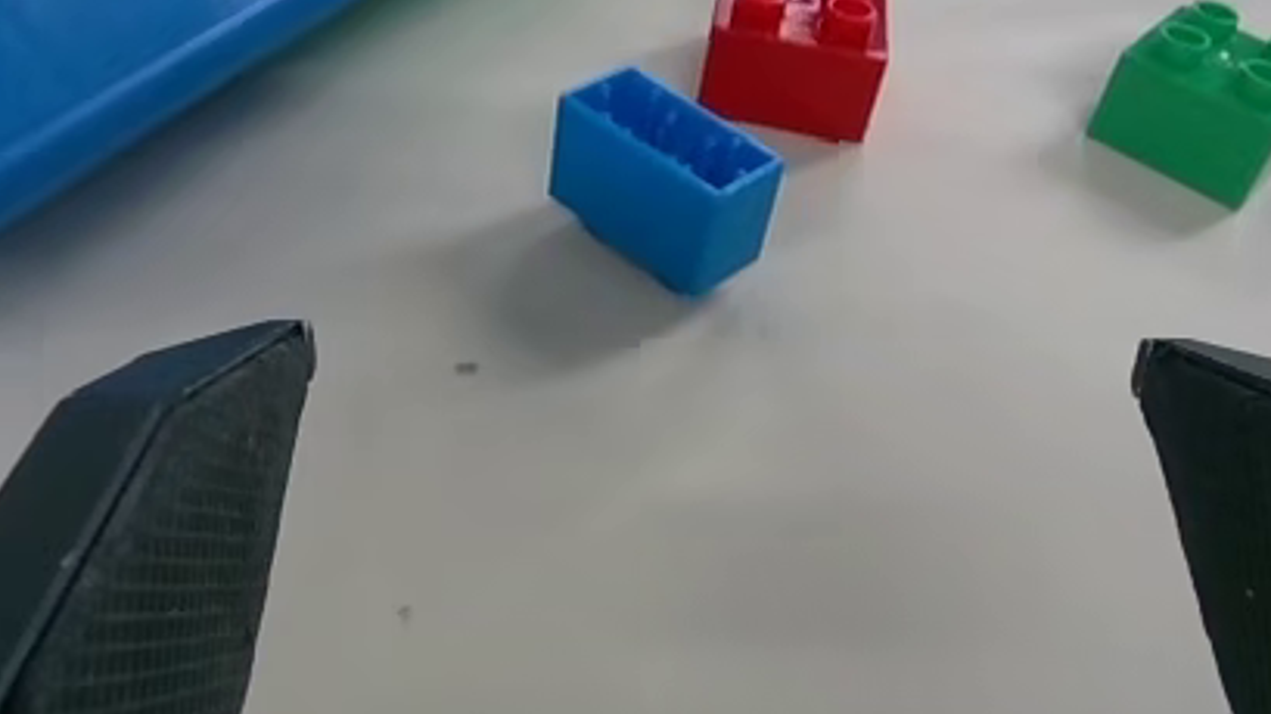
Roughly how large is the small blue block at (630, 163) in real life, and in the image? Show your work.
Real size ≈ 3.5 cm
Opposite edges: (558, 120), (763, 243)
Size in pixels = √((763 − 558)² + (243 − 120)²) = 239 px
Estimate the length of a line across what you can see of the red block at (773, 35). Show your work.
Real size ≈ 3.0 cm
Opposite edges: (712, 23), (886, 58)
Size in pixels = √((886 − 712)² + (58 − 23)²) = 177 px
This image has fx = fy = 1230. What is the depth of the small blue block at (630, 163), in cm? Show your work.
Depth = focal length × real size ÷ size in pixels = 1230 × 3.5 ÷ 239 = 18.0 cm
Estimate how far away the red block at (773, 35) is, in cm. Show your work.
Depth = focal length × real size ÷ size in pixels = 1230 × 3.0 ÷ 177 = 20.8 cm
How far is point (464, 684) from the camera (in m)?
0.13
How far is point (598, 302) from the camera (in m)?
0.18
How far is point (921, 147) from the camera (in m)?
0.22
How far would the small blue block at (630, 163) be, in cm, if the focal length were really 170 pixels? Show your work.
Depth = focal length × real size ÷ size in pixels = 170 × 3.5 ÷ 239 = 2.5 cm
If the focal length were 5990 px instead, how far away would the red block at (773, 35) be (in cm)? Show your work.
Depth = focal length × real size ÷ size in pixels = 5990 × 3.0 ÷ 177 = 101.5 cm
